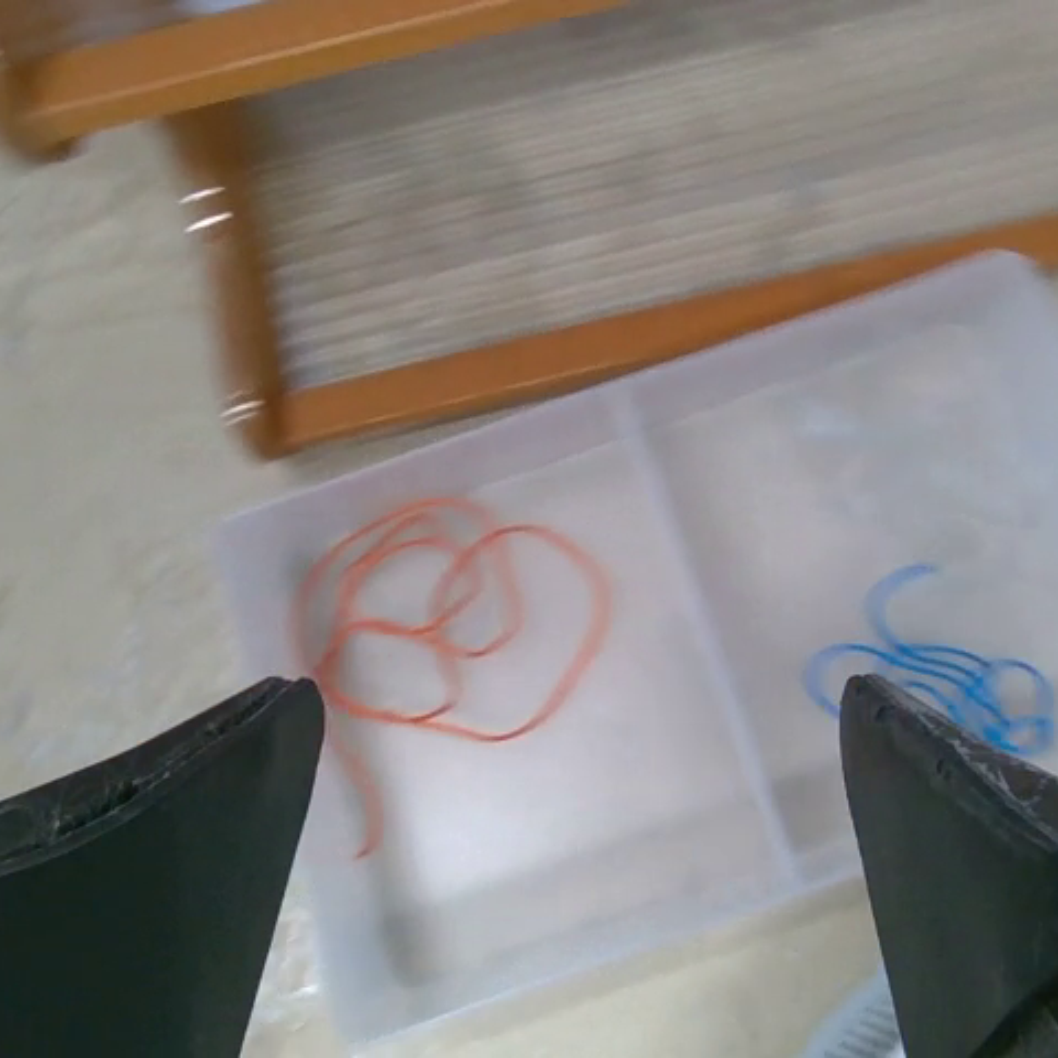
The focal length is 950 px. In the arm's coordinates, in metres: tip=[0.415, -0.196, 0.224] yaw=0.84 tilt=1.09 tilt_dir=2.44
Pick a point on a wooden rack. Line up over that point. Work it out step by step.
Wooden rack: pixel (71, 67)
Spot straight below the gripper: (630, 749)
Error right in the picture ≈ -0.132 m
Error up in the picture ≈ 0.156 m
Picture right, in the arm's axes = (cos(yaw), sin(yaw)) = (cos(0.84), sin(0.84)) = (0.667, 0.745)
Picture up, in the arm's axes = (-sin(yaw), cos(yaw)) = (-0.745, 0.667)
Move = error right × picture right + error up × picture up = -0.132 × (0.667, 0.745) + 0.156 × (-0.745, 0.667) = (-0.204, 0.006) m
Target = tip + move = (0.415, -0.196) + (-0.204, 0.006) = (0.211, -0.190) m
Distance to move = √((-0.204)² + 0.006²) = 0.204 m
Lined up already (within 0.02 m)? 0.204 ≥ 0.02, so no
